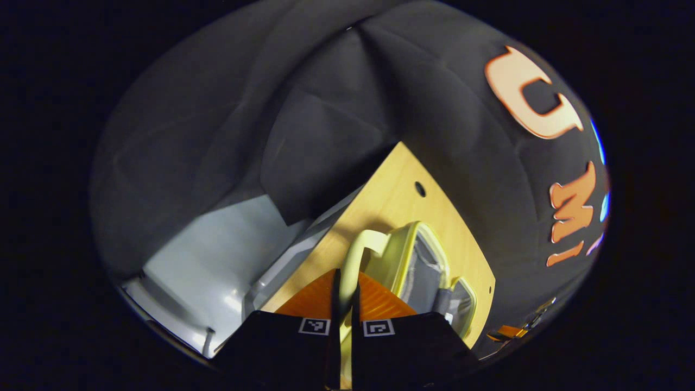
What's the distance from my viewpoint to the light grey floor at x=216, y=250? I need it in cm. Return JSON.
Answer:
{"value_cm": 72.0}
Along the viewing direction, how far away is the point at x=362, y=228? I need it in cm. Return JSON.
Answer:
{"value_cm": 30.1}
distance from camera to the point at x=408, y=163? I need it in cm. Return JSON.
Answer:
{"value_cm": 54.1}
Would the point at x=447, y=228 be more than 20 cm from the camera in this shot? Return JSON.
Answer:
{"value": true}
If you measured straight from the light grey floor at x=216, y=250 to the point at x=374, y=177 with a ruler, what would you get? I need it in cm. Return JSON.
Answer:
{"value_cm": 92.4}
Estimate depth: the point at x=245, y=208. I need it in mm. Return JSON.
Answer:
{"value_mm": 898}
